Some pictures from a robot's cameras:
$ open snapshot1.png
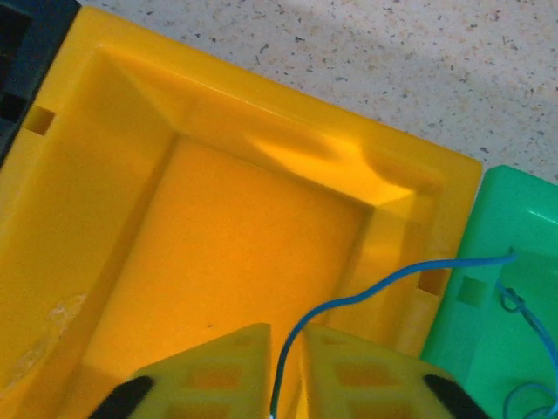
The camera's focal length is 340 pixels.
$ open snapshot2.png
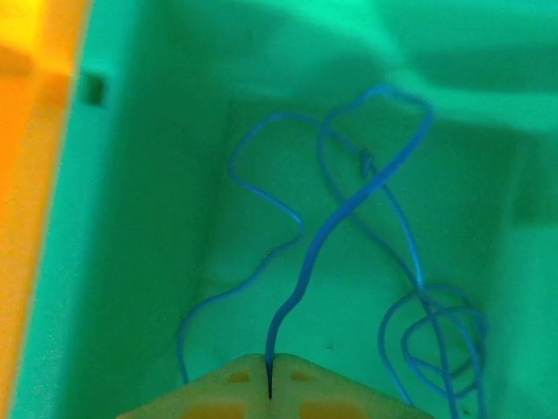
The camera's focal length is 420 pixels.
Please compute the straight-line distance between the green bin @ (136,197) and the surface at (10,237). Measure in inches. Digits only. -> 1.0
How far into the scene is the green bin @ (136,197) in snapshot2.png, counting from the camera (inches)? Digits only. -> 3.6
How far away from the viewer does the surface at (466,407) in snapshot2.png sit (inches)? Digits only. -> 5.3
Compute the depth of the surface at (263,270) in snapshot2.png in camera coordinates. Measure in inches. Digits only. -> 5.8
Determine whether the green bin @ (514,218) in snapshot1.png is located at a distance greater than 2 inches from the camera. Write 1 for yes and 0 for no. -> 1
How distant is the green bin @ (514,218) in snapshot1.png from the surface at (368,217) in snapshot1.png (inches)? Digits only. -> 2.9
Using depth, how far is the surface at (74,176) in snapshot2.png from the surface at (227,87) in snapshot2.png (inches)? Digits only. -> 2.5
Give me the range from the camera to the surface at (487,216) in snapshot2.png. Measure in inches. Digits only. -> 5.5
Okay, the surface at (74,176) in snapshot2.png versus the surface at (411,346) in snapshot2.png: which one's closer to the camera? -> surface at (74,176) in snapshot2.png
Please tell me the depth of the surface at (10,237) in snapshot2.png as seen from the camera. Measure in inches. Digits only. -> 3.1
